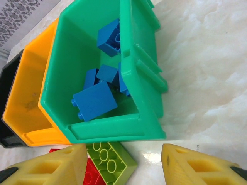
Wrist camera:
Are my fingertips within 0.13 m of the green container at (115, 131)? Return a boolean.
true
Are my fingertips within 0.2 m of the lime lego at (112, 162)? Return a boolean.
true
